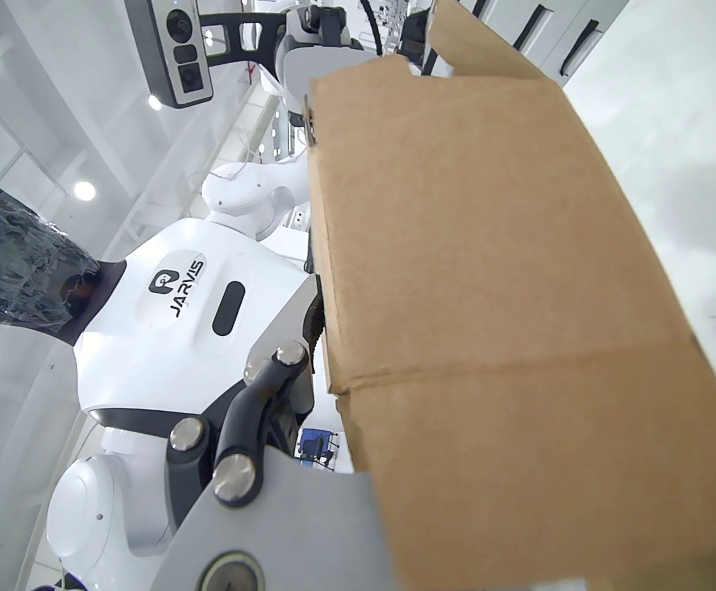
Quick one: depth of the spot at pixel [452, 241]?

64 mm.

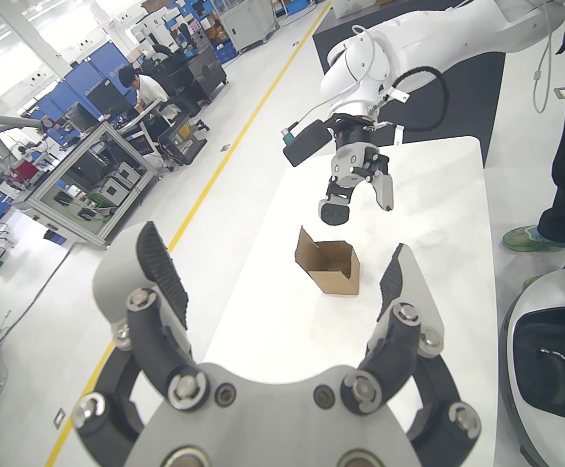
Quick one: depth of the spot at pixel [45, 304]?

2622 mm.

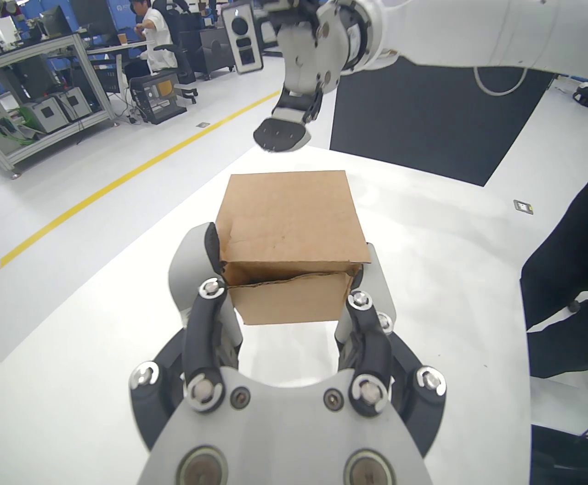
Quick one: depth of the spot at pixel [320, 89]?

215 mm.

